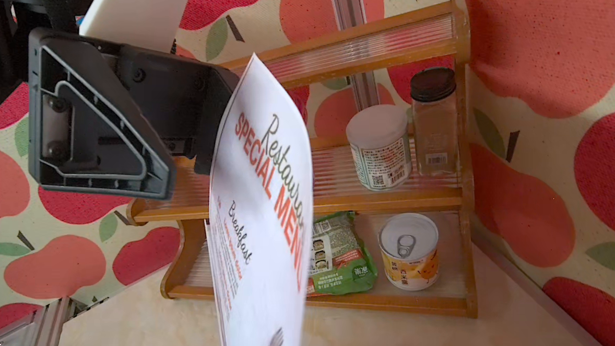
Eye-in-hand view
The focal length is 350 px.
How wide should I open the fingers to get around the spice bottle? [m]
Answer:
0.04
How much is the width of the white jar? [m]
Answer:
0.06
How much distance separates the camera from the wooden shelf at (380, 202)? [m]
Answer:
0.40
The can or the white jar: which one is farther away from the camera?
Answer:
can
